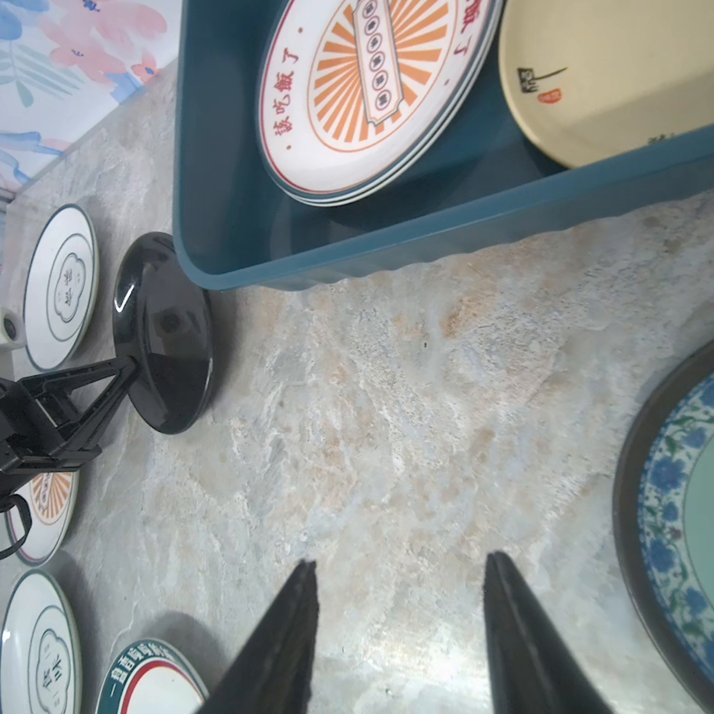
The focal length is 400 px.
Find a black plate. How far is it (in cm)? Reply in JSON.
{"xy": [161, 318], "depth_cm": 33.2}
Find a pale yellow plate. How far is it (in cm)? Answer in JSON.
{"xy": [617, 72], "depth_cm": 18.2}
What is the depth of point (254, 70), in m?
0.290
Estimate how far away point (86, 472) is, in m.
0.409
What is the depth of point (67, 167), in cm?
51.2
